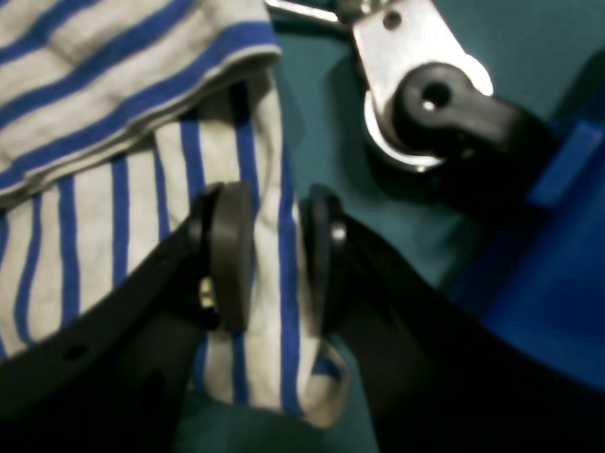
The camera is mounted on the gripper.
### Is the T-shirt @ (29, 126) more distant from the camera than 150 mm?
No

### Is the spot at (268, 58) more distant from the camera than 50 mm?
Yes

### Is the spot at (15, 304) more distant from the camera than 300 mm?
No

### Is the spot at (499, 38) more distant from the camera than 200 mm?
No

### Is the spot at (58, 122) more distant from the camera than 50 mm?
Yes

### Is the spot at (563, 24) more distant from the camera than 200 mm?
No

